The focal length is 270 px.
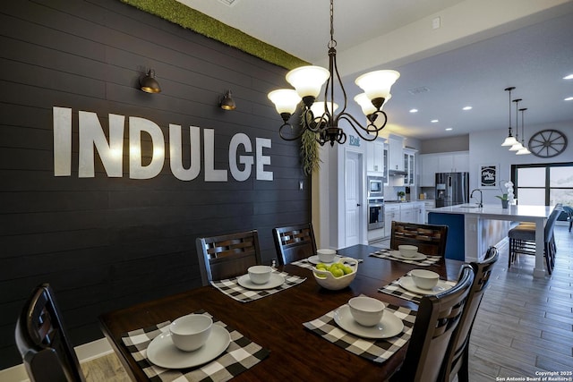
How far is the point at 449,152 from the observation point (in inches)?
333

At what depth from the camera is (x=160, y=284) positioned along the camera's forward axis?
2.41 metres

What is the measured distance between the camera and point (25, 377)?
5.88 ft

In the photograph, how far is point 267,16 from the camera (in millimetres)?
2676

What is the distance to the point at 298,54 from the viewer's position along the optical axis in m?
3.46

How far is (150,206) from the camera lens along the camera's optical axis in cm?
234

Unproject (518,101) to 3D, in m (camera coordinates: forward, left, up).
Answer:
(5.04, -4.37, 1.68)

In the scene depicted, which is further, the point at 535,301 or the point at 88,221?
the point at 535,301

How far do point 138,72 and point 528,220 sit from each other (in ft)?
16.6

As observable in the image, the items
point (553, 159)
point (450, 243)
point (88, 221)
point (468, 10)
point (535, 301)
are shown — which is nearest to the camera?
point (88, 221)

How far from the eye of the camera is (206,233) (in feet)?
8.89

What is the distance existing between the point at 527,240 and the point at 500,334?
2.46m

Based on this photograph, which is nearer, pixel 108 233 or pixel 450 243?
pixel 108 233

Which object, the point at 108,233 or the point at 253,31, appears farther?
the point at 253,31

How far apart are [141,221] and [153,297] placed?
69cm

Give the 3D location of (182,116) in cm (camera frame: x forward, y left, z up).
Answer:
(253, 99, 70)

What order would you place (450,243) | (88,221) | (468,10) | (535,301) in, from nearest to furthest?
(88,221) → (468,10) → (535,301) → (450,243)

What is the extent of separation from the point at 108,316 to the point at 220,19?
2777mm

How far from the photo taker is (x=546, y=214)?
12.9 feet

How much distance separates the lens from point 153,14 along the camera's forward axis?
7.73 feet

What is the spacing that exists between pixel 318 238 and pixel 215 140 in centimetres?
212

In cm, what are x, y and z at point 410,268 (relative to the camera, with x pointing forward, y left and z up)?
(170, -79, -49)

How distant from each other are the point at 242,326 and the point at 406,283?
0.90 m
